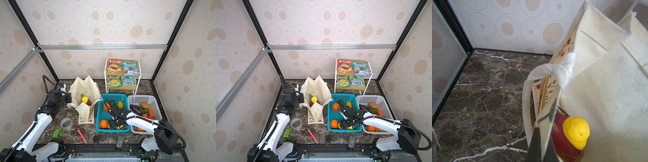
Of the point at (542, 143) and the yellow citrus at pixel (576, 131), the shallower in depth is the point at (542, 143).
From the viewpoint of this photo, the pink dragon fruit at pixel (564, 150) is 21.6 centimetres away.
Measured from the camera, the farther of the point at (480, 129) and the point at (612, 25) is the point at (480, 129).
